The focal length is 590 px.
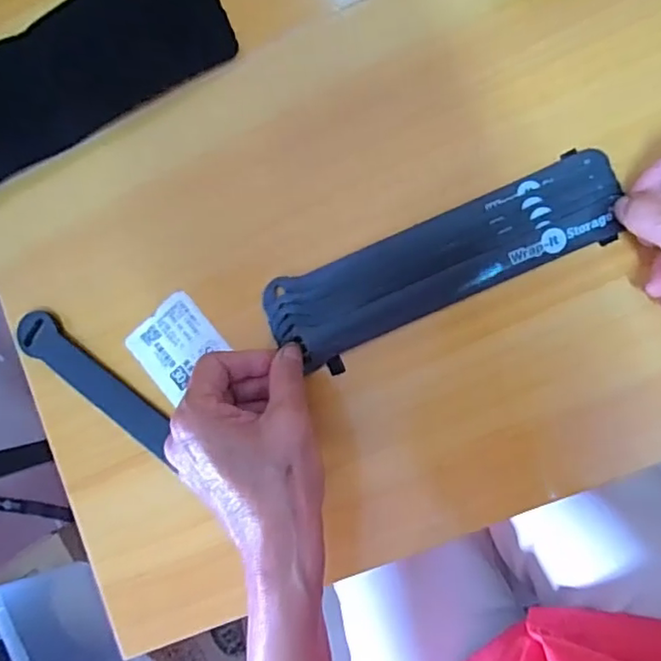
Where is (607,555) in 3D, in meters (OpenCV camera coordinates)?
(0.171, 0.138, 0.364)

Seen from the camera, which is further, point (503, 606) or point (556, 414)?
point (503, 606)

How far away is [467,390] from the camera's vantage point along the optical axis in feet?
1.039

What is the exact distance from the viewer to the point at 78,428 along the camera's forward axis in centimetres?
36.5

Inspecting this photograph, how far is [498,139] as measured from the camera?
314 mm

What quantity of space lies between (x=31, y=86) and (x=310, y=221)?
201 mm

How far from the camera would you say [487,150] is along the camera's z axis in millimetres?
315

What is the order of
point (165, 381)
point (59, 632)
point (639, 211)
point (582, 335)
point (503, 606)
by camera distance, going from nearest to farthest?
point (639, 211), point (582, 335), point (165, 381), point (503, 606), point (59, 632)

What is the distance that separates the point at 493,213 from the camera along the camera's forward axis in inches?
12.35

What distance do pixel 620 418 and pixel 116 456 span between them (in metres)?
0.286

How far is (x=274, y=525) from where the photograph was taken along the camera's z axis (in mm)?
270

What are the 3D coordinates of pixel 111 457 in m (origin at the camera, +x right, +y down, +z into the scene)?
(-0.131, 0.076, 0.364)

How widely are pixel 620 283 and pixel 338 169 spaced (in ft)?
0.533

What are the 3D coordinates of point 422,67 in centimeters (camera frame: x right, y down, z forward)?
(5.0, -14.2, 31.4)

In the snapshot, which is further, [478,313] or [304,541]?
[478,313]

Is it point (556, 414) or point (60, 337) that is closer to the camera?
point (556, 414)

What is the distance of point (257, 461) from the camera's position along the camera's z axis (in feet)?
0.900

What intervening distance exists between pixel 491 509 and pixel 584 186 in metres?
0.176

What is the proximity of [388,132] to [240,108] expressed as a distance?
8.6 centimetres

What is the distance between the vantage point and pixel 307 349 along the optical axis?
33.1 cm

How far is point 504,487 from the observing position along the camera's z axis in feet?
1.020

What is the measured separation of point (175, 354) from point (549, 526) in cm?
25.9

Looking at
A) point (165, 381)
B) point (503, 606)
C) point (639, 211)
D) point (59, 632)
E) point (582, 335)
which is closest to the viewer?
point (639, 211)
